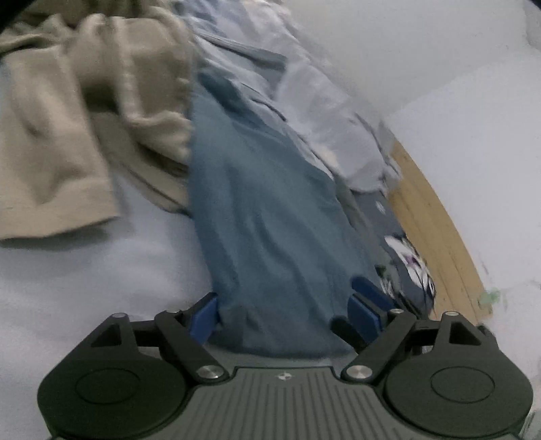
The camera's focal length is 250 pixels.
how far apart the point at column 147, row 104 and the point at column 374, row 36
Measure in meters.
They're about 1.559 meters apart.
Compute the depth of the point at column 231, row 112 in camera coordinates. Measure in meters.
Close to 0.331 meters.
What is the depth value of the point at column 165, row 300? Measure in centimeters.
Its depth is about 12.8 centimeters.
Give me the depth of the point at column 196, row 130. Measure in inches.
Somewhere near 6.7 inches.
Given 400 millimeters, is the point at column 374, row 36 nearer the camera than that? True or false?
False
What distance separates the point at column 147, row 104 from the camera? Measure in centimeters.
Somewhere near 13.4 centimeters.
